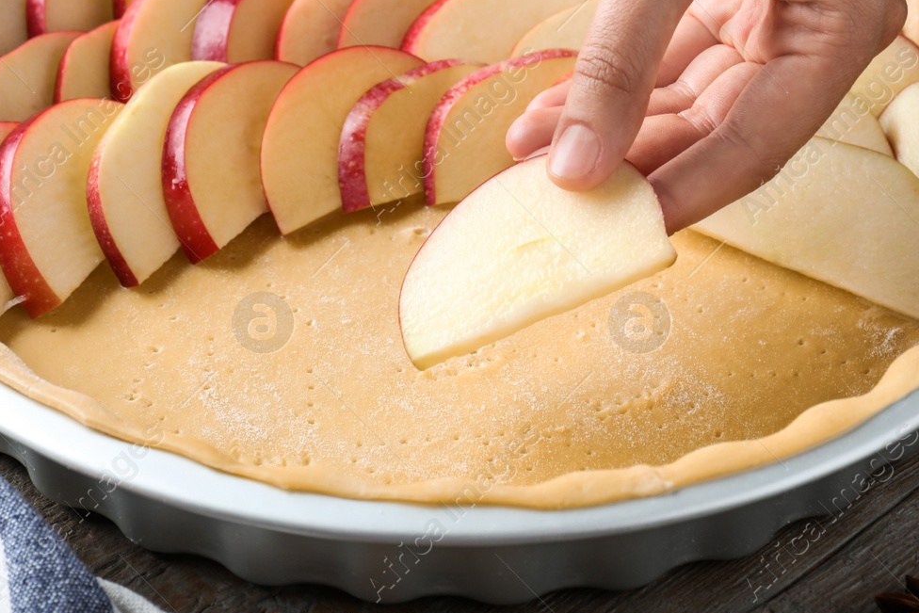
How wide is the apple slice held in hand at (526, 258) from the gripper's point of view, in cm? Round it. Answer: About 3 cm.
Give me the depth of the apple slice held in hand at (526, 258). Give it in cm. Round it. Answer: About 39 cm.
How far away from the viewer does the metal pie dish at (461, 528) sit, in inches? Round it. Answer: About 14 in.
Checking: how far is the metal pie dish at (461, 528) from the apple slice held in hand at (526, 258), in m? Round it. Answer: About 0.06 m.
